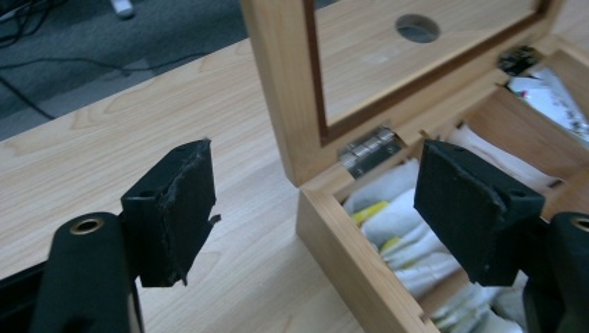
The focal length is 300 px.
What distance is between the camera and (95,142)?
0.251 metres

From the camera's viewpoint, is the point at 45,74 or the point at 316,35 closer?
the point at 316,35

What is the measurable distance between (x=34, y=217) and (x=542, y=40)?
1.286ft

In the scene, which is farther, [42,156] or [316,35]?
[42,156]

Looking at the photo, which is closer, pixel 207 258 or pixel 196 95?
pixel 207 258

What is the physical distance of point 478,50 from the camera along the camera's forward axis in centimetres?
18.8

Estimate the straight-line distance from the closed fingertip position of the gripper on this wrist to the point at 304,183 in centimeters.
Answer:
4.7

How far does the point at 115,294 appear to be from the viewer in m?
0.052

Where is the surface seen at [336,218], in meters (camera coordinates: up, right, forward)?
(-0.025, 0.021, 0.148)

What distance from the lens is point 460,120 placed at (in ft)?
0.651

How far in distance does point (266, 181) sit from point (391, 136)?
10.6 cm

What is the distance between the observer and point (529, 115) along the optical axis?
0.186 meters

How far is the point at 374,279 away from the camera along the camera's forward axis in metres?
0.135

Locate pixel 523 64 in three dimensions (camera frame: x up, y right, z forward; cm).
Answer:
(7.1, 15.9, 20.8)

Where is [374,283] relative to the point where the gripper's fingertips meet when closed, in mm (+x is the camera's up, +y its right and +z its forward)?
(-50, 26, 22)

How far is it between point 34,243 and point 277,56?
0.224 metres

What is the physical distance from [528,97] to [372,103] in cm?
12.9

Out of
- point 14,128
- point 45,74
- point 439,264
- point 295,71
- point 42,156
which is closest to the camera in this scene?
point 295,71

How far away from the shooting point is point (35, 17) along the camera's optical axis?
129.7 cm

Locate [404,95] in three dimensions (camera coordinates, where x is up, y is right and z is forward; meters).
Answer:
(0.041, 0.063, 0.171)

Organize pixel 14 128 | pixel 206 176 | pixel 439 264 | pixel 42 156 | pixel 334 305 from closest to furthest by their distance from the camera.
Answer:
pixel 206 176 < pixel 439 264 < pixel 334 305 < pixel 42 156 < pixel 14 128

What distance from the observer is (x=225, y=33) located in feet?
4.256

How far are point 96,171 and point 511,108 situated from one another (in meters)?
0.303

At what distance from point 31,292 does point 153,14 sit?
1573 millimetres

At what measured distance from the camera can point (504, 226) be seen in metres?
0.063

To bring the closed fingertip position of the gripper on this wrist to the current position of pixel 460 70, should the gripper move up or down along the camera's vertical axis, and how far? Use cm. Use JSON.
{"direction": "up", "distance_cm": 6.1}

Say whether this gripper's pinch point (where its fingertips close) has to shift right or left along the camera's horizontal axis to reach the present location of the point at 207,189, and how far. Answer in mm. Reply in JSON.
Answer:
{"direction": "left", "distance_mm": 38}
